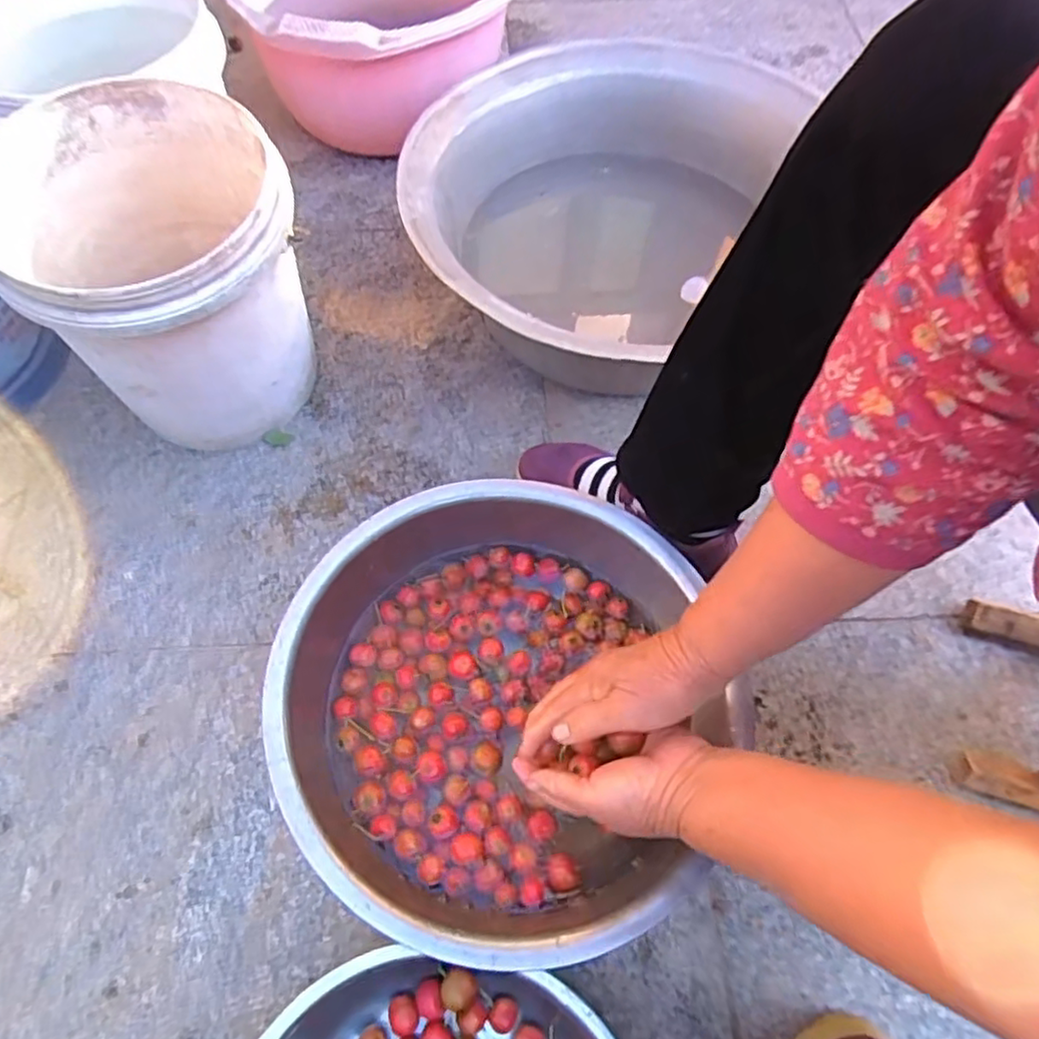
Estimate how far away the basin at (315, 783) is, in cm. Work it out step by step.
Opposite edges: (486, 477), (486, 970)
Physical size ≈ 43.2 cm
Apparent size = 970 - 477 = 493 px
Focal length ≈ 650 px
Depth = focal length * physical size / apparent size = 650 * 43.2 / 493 = 57.0 cm
